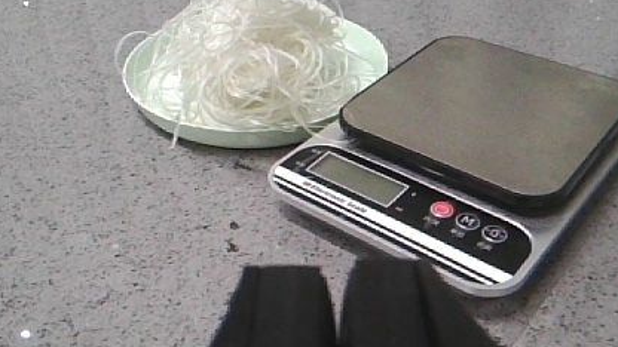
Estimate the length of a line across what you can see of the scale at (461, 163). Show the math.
True span ≈ 14.2 cm
Edge pixels: (358, 94), (584, 207)
Span in the image = sqrt((584 - 358)^2 + (207 - 94)^2) = 253 px
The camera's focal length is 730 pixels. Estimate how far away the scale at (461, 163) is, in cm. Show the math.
Distance = focal length * true span / span in the image = 730 * 14.2 / 253 = 41.0 cm
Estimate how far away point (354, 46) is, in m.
0.55
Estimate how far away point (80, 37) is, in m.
0.58
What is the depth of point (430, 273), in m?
0.10
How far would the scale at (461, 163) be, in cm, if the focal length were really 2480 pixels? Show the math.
Distance = focal length * true span / span in the image = 2480 * 14.2 / 253 = 139.2 cm
